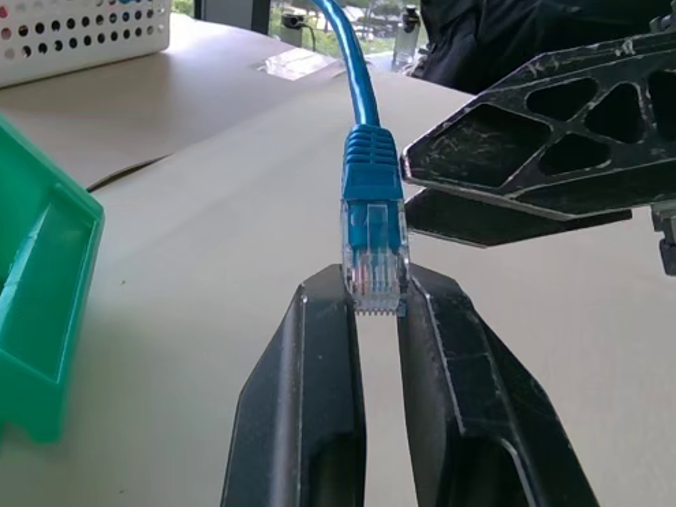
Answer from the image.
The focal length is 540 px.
For point (471, 32) versus point (336, 21), the deeper object is point (471, 32).
In this image, the depth of point (575, 105) is roughly 3.7 inches.
Between point (204, 233) and point (411, 416), the object deeper in the scene is point (204, 233).
The estimated depth of point (541, 63) from the camera is 3.8 inches.
As far as I can tell, point (105, 193) is 11.9 inches from the camera.
